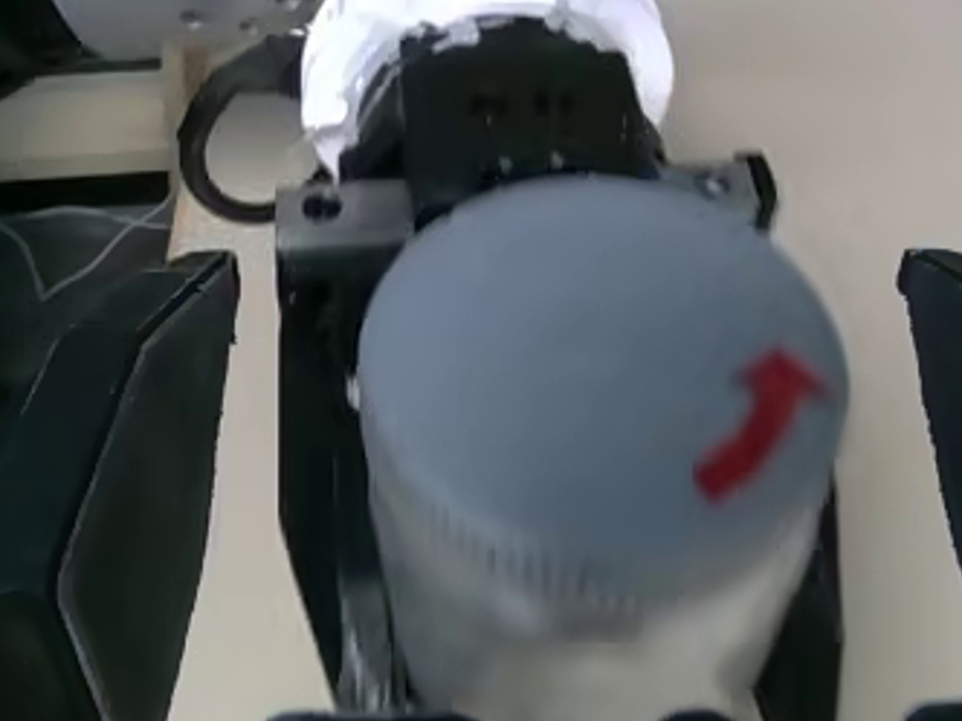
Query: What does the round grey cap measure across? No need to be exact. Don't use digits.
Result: Five centimetres.
